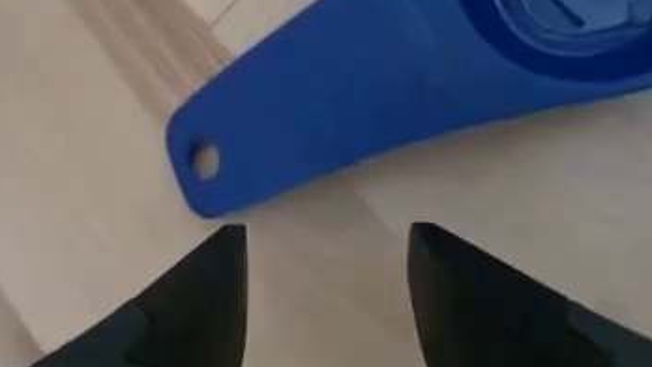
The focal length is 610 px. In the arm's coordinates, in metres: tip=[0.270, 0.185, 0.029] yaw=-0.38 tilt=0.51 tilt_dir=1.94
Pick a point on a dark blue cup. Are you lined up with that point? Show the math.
Dark blue cup: at (546, 10)
Where the gripper would land: (364, 225)
Error right in the image ~ 0.038 m
Error up in the image ~ 0.045 m
Image right, in the arm's axes = (cos(yaw), sin(yaw)) = (cos(-0.38), sin(-0.38)) = (0.929, -0.371)
Image up, in the arm's axes = (-sin(yaw), cos(yaw)) = (0.371, 0.929)
Move = error right * image right + error up * image up = 0.038 * (0.929, -0.371) + 0.045 * (0.371, 0.929) = (0.052, 0.028) m
New position = tip + move = (0.270, 0.185) + (0.052, 0.028) = (0.322, 0.213) m
Distance to move = sqrt(0.052**2 + 0.028**2) = 0.059 m
Lined up (within 0.02 m)? 0.059 >= 0.02, so no
